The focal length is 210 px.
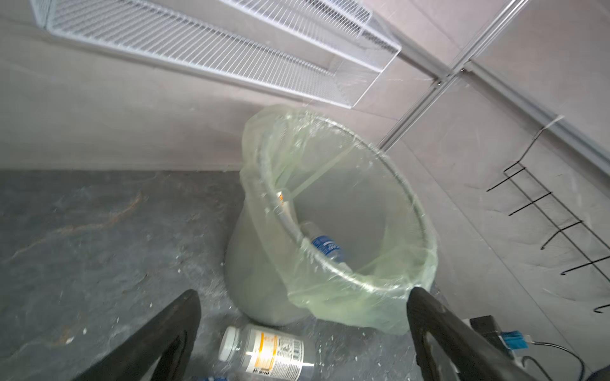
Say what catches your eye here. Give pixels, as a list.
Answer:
- bag [325,245]

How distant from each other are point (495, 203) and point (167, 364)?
804 millimetres

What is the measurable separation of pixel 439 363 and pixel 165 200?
1.616 ft

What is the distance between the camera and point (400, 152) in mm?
835

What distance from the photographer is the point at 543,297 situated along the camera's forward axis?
550mm

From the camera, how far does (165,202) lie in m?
0.44

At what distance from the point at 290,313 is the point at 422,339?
29.7 cm

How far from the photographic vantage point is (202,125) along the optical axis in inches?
18.36

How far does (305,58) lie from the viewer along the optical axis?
44.4 centimetres

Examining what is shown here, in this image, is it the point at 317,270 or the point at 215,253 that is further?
the point at 215,253

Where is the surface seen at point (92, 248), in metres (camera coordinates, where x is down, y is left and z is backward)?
(0.101, 0.337, -0.340)

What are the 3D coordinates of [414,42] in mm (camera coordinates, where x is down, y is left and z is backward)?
(-321, -272, -531)

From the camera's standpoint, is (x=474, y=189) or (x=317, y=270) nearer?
(x=317, y=270)

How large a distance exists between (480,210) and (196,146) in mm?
811

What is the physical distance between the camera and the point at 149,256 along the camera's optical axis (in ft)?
1.21

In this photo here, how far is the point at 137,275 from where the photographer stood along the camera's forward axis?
346 mm

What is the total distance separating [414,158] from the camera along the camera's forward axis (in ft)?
2.61

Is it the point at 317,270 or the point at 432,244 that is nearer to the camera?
the point at 317,270
